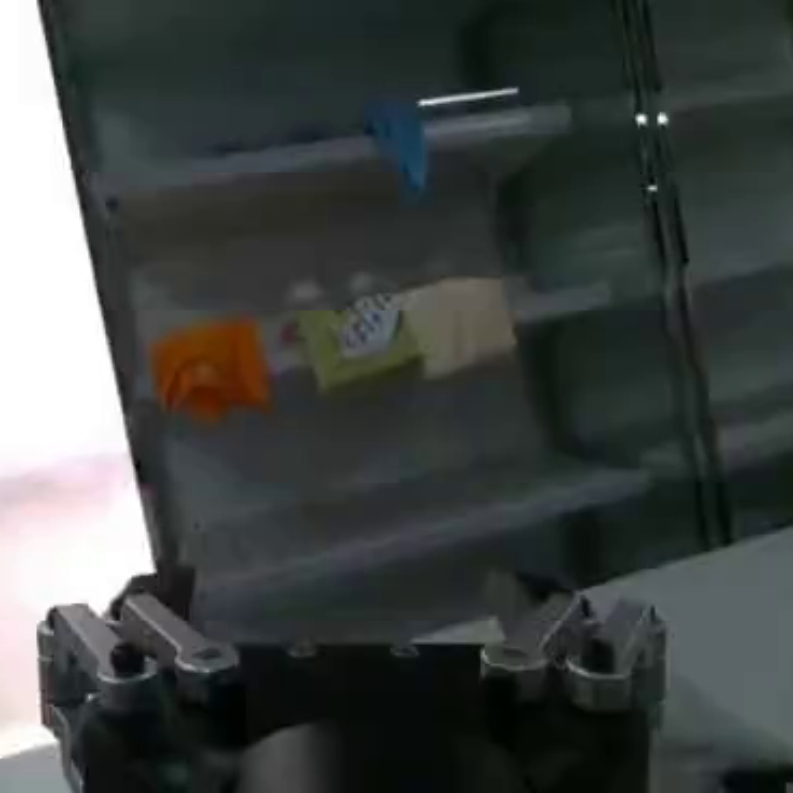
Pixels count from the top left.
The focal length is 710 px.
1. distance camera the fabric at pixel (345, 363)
1.211 m.
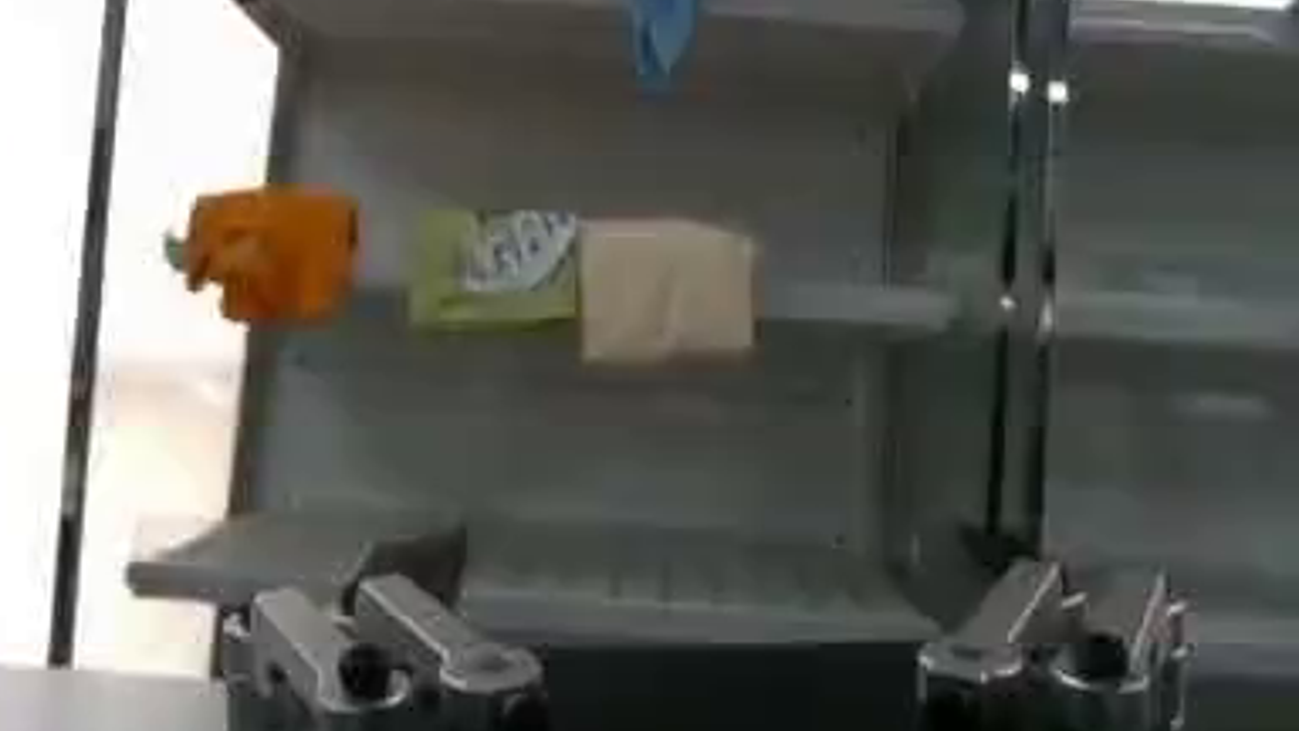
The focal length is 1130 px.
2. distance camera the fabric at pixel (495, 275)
1.235 m.
